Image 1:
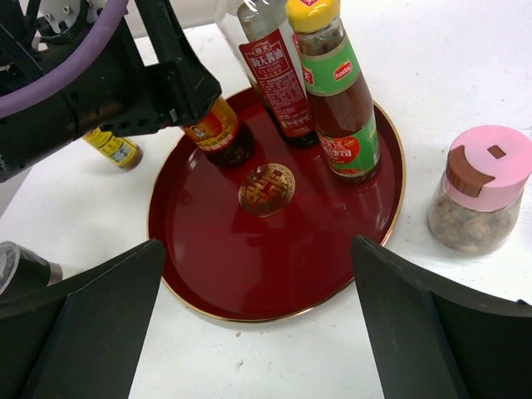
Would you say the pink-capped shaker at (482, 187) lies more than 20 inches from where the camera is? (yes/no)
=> no
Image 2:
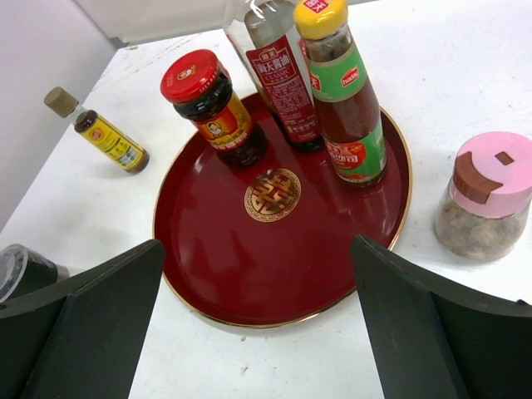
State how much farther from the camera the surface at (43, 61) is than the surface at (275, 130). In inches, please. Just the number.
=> 9.9
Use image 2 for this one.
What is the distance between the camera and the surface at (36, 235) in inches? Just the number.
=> 21.0
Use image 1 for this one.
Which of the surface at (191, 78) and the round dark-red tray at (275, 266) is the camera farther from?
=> round dark-red tray at (275, 266)
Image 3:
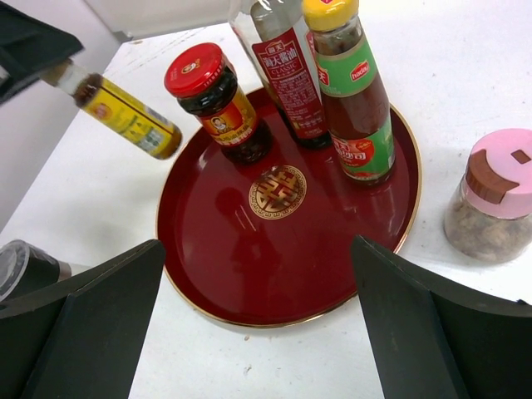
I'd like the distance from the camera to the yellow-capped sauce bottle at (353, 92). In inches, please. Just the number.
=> 9.0
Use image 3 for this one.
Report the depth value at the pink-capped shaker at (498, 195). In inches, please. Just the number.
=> 7.5
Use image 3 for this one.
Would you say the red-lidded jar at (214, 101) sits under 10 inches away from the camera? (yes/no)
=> no
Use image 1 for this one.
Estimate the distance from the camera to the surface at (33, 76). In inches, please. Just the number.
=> 7.0
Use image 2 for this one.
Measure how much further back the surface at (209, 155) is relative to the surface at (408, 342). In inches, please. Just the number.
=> 14.3
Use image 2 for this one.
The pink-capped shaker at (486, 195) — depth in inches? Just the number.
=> 7.7
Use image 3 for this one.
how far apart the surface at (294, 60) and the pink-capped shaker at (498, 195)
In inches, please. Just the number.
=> 7.1
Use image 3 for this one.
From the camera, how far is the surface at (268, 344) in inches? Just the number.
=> 11.9
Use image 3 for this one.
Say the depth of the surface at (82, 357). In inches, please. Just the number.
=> 3.3
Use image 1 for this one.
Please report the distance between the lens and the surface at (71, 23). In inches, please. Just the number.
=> 8.8
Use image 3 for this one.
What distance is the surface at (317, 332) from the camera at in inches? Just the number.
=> 11.5
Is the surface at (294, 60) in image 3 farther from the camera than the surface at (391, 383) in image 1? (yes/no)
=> yes
